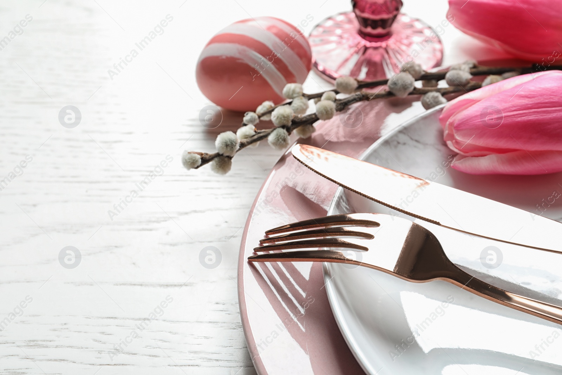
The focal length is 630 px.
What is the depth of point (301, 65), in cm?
32.3
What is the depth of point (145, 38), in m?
0.399
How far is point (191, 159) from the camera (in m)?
0.262
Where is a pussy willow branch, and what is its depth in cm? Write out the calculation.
Pixel: (340, 108)
Endpoints: (194, 153), (511, 70)
Size in the image = sqrt((511 - 194)^2 + (153 - 70)^2) = 328 px
Real size ≈ 14.7 cm
Depth = focal length * real size / size in the image = 630 * 14.7 / 328 = 28.2 cm
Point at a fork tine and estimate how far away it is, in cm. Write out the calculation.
Pixel: (326, 222)
Endpoints: (265, 233), (378, 222)
Size in the image = sqrt((378 - 265)^2 + (233 - 222)^2) = 114 px
Real size ≈ 4.0 cm
Depth = focal length * real size / size in the image = 630 * 4.0 / 114 = 22.1 cm
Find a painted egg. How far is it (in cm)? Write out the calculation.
Pixel: (253, 63)
Endpoints: (198, 84), (308, 41)
Size in the image = sqrt((308 - 198)^2 + (84 - 41)^2) = 118 px
Real size ≈ 5.9 cm
Depth = focal length * real size / size in the image = 630 * 5.9 / 118 = 31.5 cm
